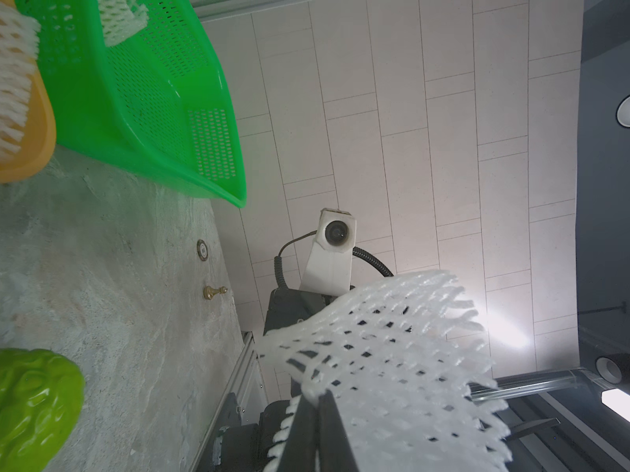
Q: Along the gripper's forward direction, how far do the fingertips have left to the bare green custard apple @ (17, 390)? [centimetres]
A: 2.5
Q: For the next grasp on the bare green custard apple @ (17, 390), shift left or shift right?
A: left
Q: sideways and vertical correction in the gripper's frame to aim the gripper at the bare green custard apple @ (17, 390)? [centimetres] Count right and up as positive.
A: -15.1, -3.1
